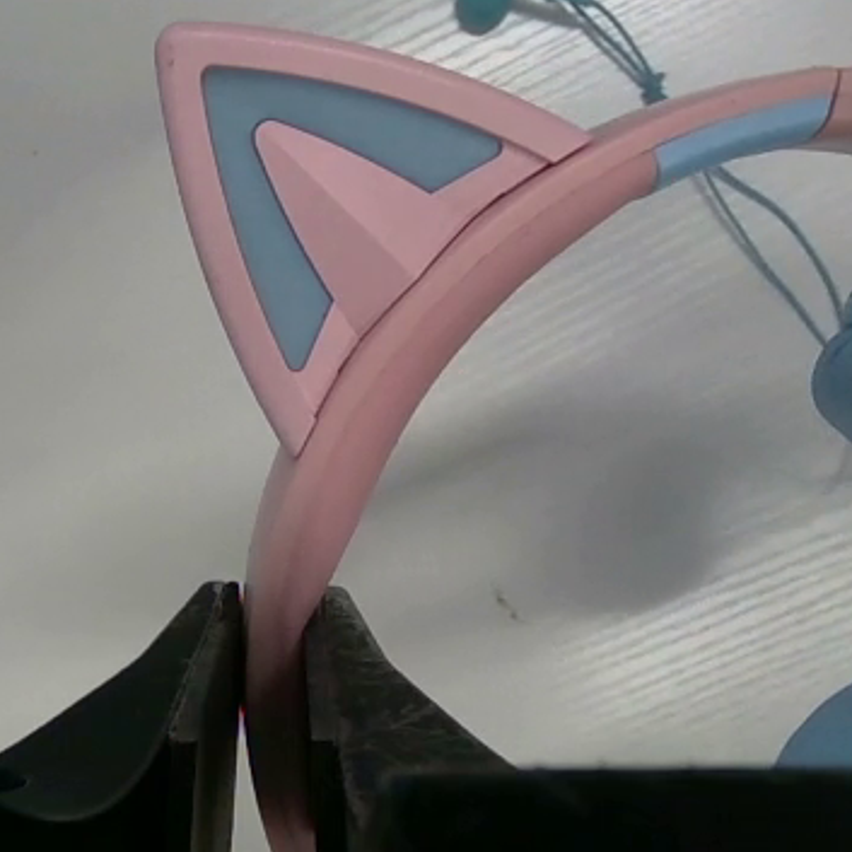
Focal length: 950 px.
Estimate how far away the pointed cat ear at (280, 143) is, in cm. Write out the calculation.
Actual size ≈ 4.2 cm
Endpoints: (163, 34), (418, 273)
Size in pixels = √((418 - 163)² + (273 - 34)²) = 349 px
Depth = focal length × actual size / size in pixels = 950 × 4.2 / 349 = 11.4 cm
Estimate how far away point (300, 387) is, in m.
0.12
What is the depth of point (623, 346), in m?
0.28
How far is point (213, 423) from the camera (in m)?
0.29
